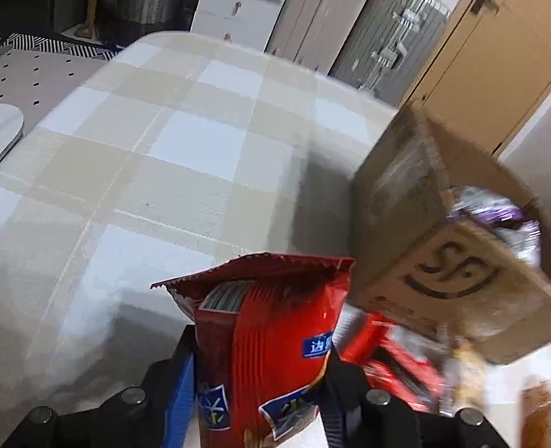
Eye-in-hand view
Prompt: Would you say the surface at (124, 18) or the surface at (368, 321) is farther from the camera?
A. the surface at (368, 321)
B. the surface at (124, 18)
Response: B

Prompt: What is the distance between the camera and the surface at (139, 399)?
A. 0.6 inches
B. 2.6 inches
C. 1.3 inches
Response: B

Prompt: Distance from the surface at (98, 37) to the surface at (368, 321)?
A. 281.1 inches
B. 534.0 inches
C. 148.0 inches
D. 77.9 inches
Response: D

